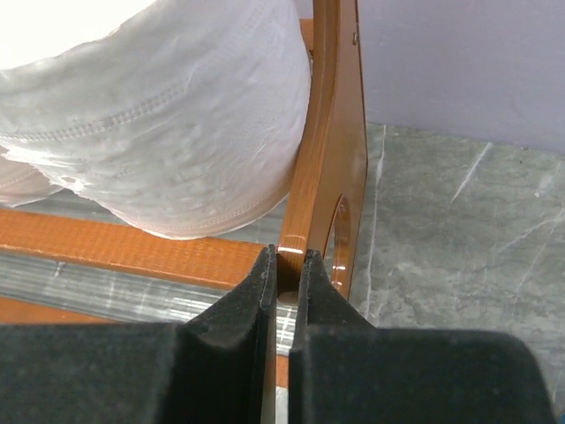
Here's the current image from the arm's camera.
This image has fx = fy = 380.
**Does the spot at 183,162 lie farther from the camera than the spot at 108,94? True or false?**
True

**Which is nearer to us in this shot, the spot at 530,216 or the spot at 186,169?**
The spot at 186,169

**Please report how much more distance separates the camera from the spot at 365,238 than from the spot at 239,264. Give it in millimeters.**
About 157 mm

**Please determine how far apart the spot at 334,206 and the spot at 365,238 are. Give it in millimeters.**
About 144 mm

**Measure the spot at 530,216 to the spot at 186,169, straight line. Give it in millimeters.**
About 280 mm

